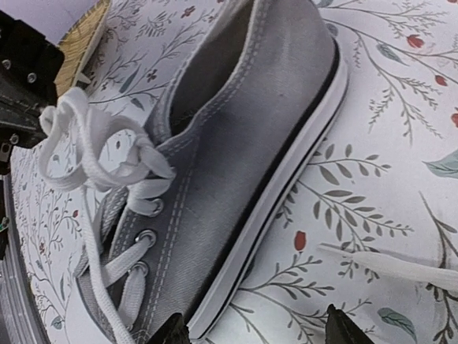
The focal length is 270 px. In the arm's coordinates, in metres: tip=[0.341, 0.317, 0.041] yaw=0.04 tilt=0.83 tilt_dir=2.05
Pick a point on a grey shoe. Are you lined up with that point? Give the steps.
Grey shoe: at (247, 110)
Spot straight below the gripper: (285, 311)
Error right in the picture: about 0.001 m
Error up in the picture: about 0.086 m
Picture right, in the arm's axes = (cos(yaw), sin(yaw)) = (cos(0.04), sin(0.04)) = (0.999, 0.040)
Picture up, in the arm's axes = (-sin(yaw), cos(yaw)) = (-0.040, 0.999)
Move = error right * picture right + error up * picture up = 0.001 * (0.999, 0.040) + 0.086 * (-0.040, 0.999) = (-0.002, 0.086) m
New position = tip + move = (0.341, 0.317) + (-0.002, 0.086) = (0.339, 0.403) m
Length of the move = sqrt((-0.002)^2 + 0.086^2) = 0.086 m
Lined up (within 0.02 m)? 0.086 >= 0.02, so no
